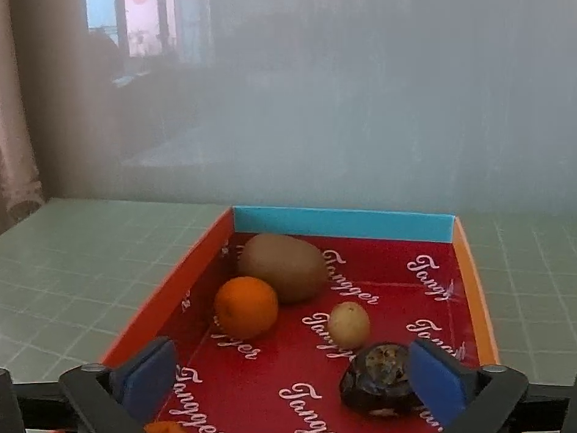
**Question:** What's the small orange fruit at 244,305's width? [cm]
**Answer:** It's about 3.9 centimeters across.

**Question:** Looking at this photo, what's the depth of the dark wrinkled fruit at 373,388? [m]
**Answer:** Approximately 0.211 meters.

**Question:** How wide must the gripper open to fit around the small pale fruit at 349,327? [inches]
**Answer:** Best guess: 1.0 inches.

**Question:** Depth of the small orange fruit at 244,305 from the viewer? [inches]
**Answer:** It's about 10.6 inches away.

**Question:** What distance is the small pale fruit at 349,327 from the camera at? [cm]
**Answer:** The depth is 26.0 centimeters.

